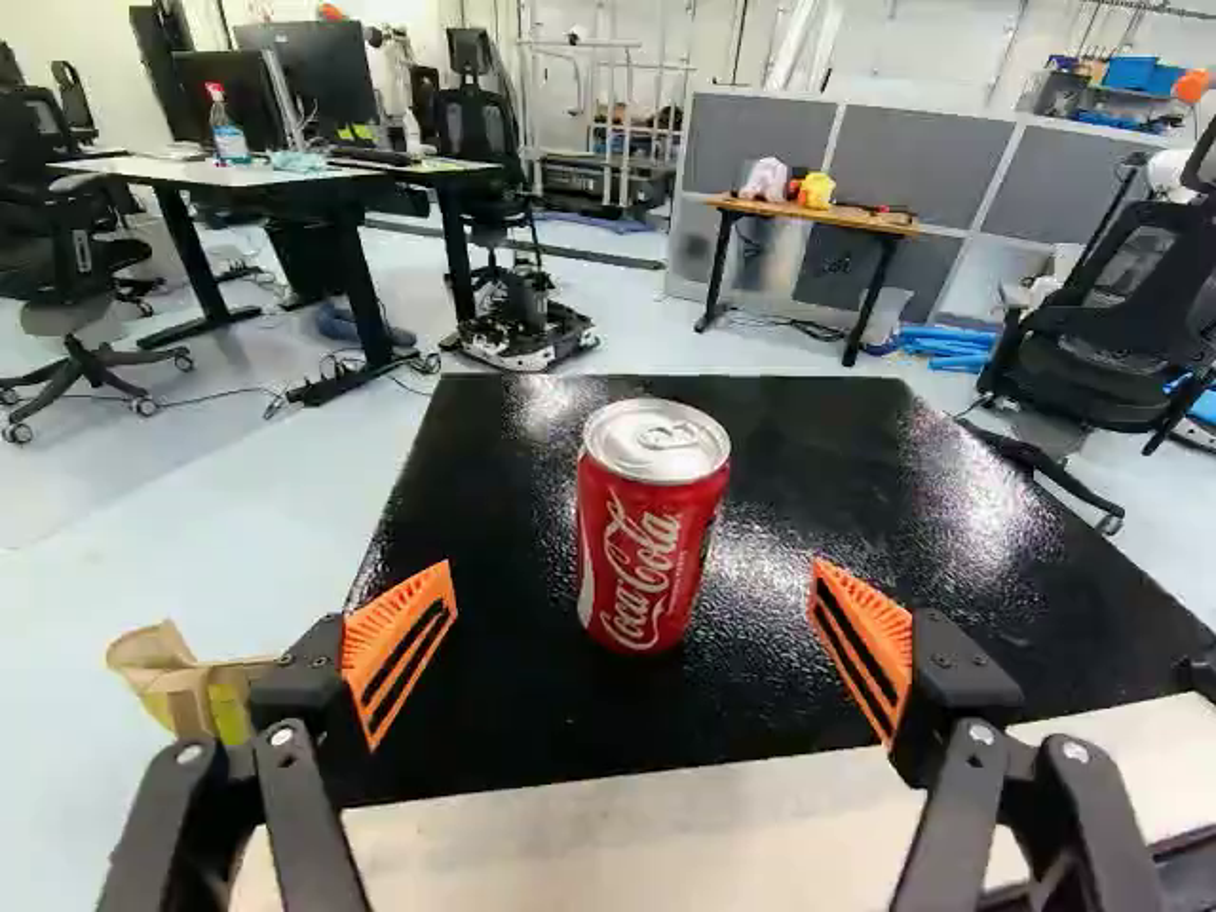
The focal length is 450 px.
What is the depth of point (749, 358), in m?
2.518
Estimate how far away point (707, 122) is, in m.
2.551
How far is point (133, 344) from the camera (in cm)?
212.0
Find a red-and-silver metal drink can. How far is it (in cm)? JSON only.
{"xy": [650, 529], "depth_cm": 16.5}
